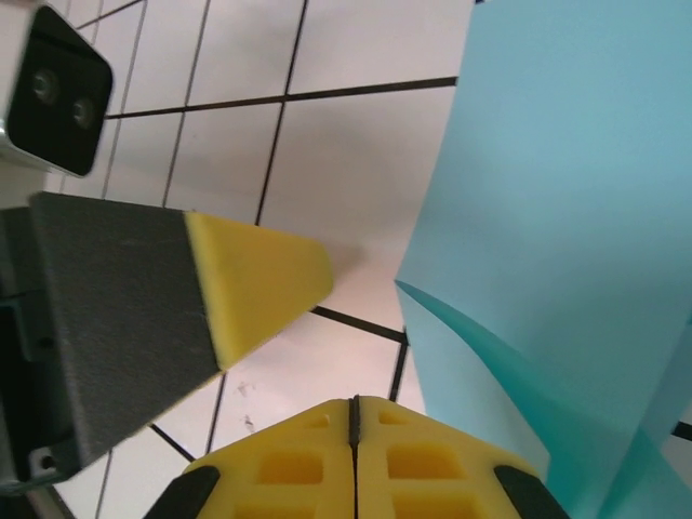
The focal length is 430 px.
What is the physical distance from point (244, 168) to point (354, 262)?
96 mm

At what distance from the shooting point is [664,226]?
11.8cm

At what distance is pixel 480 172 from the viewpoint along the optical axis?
0.502ft

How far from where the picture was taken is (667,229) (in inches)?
4.62

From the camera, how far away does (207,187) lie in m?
0.259

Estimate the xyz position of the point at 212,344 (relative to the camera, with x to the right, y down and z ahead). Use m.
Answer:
(-0.029, 0.017, 0.092)

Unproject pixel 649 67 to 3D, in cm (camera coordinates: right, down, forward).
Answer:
(9.0, -5.8, 12.5)

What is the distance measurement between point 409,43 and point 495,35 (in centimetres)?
3.8

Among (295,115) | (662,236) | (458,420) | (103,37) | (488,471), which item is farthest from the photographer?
(103,37)

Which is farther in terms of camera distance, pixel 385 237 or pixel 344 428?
pixel 385 237

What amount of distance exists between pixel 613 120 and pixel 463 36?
67 millimetres

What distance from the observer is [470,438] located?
0.232ft

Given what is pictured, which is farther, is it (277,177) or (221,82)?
(221,82)

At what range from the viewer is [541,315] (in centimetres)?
13.5

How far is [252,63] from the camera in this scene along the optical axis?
0.246 metres

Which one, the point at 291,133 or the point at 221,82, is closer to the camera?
the point at 291,133

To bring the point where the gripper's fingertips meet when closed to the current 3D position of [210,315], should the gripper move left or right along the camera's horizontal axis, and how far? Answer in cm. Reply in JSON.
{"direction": "left", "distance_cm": 3.1}

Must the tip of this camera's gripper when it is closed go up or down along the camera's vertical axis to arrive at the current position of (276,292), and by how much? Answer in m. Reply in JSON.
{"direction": "up", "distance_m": 0.027}

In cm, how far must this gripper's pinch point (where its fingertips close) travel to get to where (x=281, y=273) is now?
4.1

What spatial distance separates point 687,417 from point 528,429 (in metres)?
0.041

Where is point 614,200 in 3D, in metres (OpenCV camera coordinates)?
(0.080, -0.019, 0.126)

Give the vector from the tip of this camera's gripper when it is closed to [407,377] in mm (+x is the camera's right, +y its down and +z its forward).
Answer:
(21, 8, 67)

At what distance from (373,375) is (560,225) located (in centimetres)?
8.8

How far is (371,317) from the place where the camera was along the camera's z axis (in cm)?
17.4

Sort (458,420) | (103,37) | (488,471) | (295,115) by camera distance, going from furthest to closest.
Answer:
(103,37) > (295,115) > (458,420) > (488,471)

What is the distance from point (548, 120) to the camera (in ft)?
0.462

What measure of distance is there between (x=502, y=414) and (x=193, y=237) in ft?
0.360
